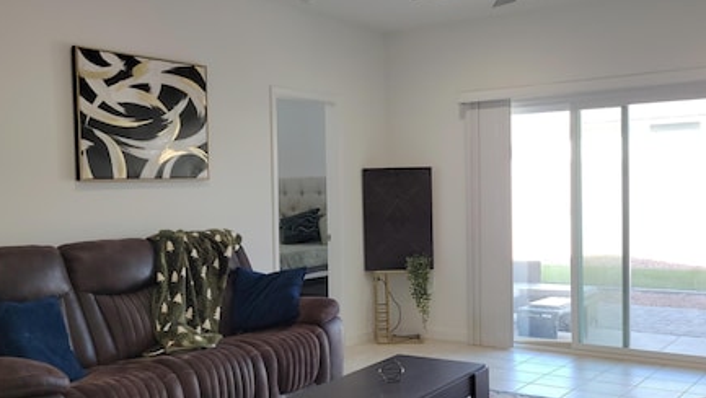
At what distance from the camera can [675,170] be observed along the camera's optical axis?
5.46 metres

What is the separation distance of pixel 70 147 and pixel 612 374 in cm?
381

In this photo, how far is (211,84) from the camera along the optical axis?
5.05 m

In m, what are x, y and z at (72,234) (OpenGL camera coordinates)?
(-1.57, -0.20, -4.19)

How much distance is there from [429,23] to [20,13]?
3.46 metres

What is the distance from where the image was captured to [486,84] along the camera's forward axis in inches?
244

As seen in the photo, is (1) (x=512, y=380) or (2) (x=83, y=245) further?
(1) (x=512, y=380)

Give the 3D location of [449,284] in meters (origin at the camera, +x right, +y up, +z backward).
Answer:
(0.83, -0.74, -6.43)

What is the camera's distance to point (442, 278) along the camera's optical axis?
6.46 m

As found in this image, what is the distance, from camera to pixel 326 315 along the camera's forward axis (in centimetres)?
439

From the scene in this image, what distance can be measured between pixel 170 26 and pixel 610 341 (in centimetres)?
396

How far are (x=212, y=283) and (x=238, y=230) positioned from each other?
857mm

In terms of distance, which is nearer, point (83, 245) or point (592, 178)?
point (83, 245)

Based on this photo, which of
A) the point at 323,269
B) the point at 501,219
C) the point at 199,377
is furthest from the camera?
the point at 323,269

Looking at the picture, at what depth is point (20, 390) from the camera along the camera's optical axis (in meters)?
2.83

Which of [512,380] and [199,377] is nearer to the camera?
[199,377]

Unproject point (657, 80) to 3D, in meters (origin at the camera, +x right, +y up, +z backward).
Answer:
(2.21, 0.86, -5.43)

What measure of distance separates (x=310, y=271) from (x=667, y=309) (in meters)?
3.32

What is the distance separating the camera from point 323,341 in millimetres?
4303

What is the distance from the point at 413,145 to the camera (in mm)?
6629

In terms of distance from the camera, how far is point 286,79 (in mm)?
5660

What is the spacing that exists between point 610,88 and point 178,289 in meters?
3.52

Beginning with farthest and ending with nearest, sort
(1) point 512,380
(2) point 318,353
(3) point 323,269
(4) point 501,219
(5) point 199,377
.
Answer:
(3) point 323,269, (4) point 501,219, (1) point 512,380, (2) point 318,353, (5) point 199,377
